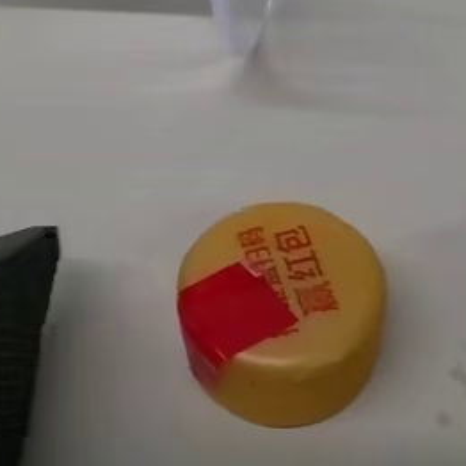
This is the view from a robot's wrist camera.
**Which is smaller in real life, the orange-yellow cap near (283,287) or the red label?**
the red label

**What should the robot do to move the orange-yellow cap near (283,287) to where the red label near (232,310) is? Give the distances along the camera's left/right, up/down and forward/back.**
left 7 mm, down 3 mm, back 2 mm

